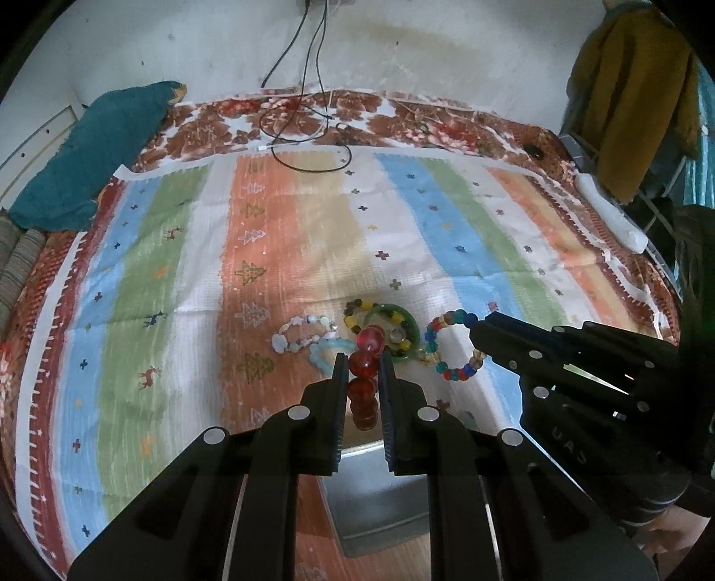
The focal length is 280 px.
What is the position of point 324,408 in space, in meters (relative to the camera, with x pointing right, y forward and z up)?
(-0.012, 0.082, -0.036)

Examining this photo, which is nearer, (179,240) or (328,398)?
(328,398)

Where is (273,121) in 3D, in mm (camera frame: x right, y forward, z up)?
(-238, 604, 465)

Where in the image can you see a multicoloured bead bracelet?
[451,348]

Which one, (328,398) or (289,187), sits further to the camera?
(289,187)

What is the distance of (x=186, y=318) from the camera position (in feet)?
0.923

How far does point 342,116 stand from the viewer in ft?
2.193

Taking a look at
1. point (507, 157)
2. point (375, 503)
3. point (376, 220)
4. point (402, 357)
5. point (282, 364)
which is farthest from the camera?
point (507, 157)

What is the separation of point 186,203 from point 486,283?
20.85 inches

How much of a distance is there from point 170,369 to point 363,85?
3.114 feet

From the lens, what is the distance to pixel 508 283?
0.403m

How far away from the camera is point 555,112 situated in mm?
826

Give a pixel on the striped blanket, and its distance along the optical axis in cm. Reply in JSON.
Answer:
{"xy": [179, 250], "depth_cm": 34.1}

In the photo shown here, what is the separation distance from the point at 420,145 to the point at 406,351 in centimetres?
60.6

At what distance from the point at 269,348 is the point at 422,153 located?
613 mm

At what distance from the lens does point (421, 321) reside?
0.339 metres

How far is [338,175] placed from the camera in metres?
0.504

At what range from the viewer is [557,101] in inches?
30.43

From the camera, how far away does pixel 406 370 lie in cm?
29.7
